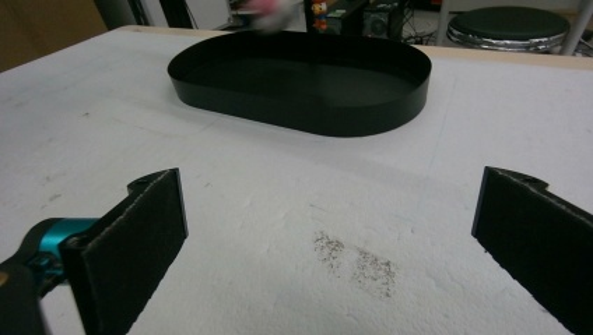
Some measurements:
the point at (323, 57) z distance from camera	38 centimetres
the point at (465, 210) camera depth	19 centimetres
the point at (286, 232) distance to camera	19 centimetres
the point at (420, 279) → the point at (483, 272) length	3 centimetres
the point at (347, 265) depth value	17 centimetres
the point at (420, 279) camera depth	16 centimetres
